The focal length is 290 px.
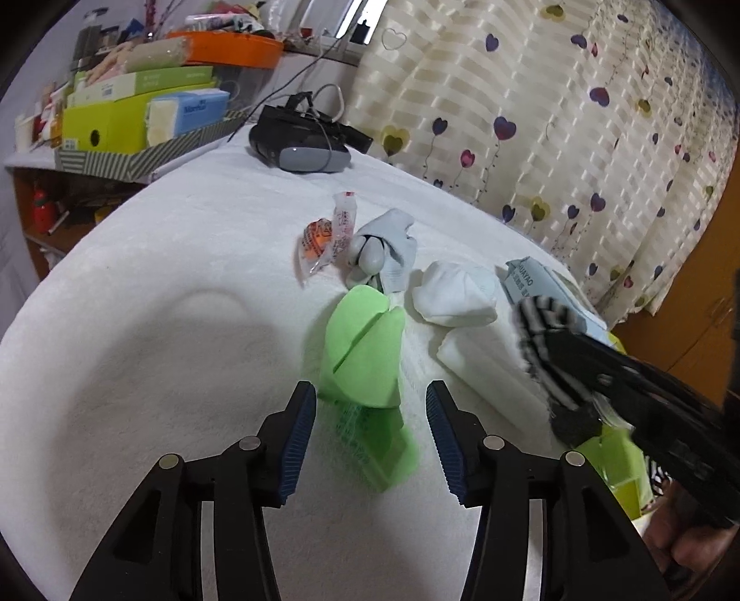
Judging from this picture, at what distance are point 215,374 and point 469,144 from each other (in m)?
0.716

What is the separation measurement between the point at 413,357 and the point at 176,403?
0.152 m

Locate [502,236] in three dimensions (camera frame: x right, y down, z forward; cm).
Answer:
(24.7, -14.4, 47.5)

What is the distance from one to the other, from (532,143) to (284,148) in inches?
23.38

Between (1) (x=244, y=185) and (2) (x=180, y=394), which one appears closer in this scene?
(2) (x=180, y=394)

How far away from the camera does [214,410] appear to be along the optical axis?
0.395ft

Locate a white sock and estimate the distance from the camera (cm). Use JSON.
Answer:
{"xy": [456, 291], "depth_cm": 20.4}

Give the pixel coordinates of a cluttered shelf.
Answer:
(115, 120)

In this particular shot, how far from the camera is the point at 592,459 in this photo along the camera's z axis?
14.5cm

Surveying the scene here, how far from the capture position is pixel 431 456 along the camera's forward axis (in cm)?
14.9

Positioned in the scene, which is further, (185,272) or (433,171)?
(433,171)

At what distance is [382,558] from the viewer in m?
0.099

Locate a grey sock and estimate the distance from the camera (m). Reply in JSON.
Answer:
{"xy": [388, 247], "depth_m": 0.201}

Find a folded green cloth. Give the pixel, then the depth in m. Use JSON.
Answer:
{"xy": [365, 342], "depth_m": 0.149}

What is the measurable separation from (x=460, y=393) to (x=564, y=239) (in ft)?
2.739

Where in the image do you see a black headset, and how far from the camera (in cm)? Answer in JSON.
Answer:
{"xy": [301, 143], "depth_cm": 30.2}

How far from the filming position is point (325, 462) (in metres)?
0.126

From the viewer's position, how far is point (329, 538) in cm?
10.0

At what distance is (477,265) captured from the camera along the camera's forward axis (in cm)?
33.8

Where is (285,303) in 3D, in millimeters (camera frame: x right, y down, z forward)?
(-56, -7, 185)

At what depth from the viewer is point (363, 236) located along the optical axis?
0.199 m

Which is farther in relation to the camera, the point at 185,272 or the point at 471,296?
the point at 471,296
